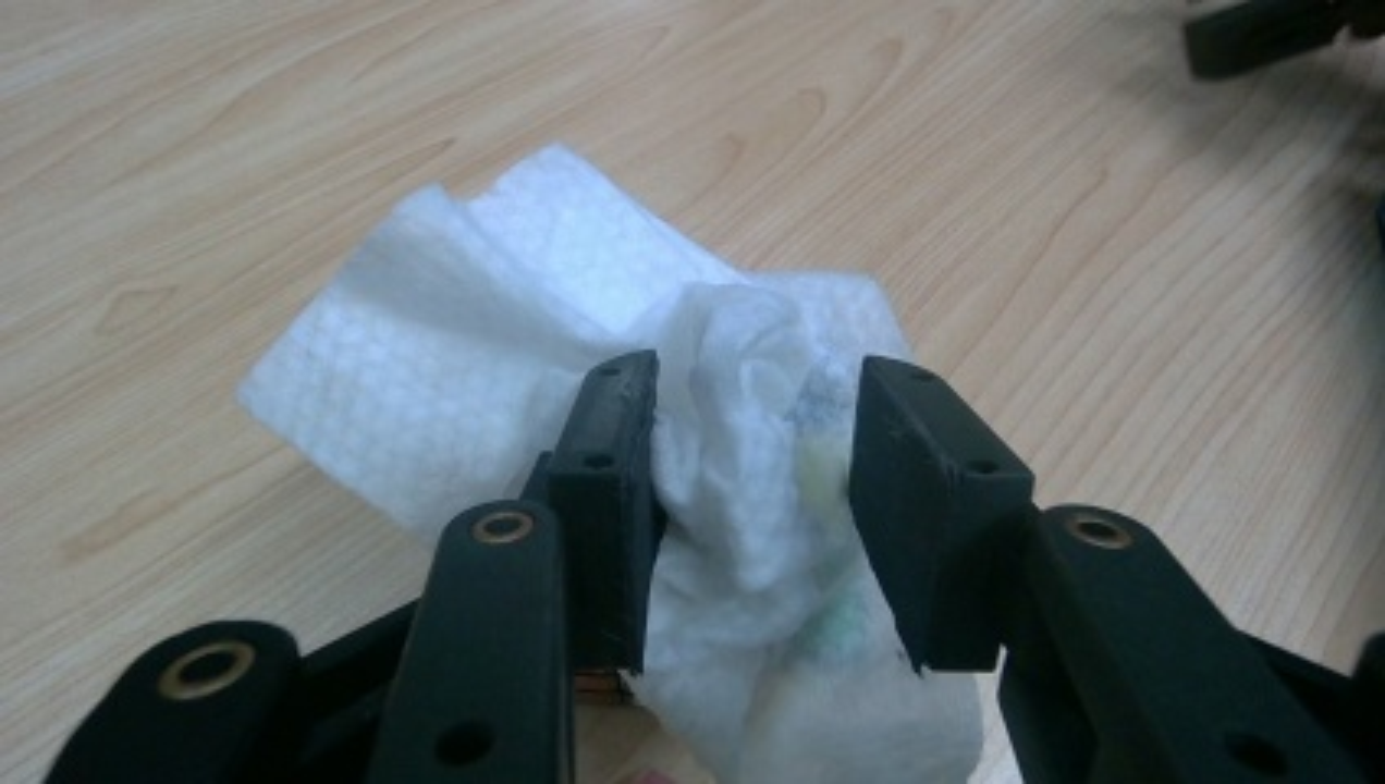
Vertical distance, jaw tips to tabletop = 6.2 cm
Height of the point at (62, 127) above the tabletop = 0.0 cm
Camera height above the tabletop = 16.2 cm
